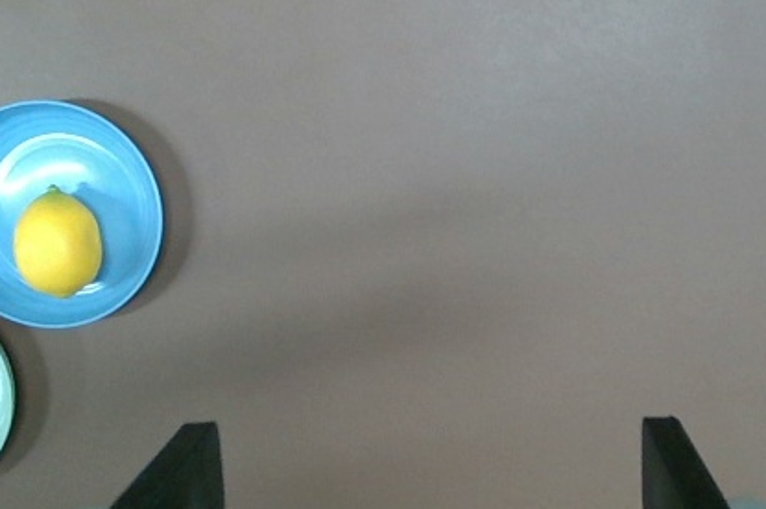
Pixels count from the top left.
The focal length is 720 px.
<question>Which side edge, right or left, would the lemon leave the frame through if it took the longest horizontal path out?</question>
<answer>right</answer>
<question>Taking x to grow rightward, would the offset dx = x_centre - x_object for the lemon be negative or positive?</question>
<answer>positive</answer>
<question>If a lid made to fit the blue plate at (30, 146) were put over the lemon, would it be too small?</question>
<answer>no</answer>
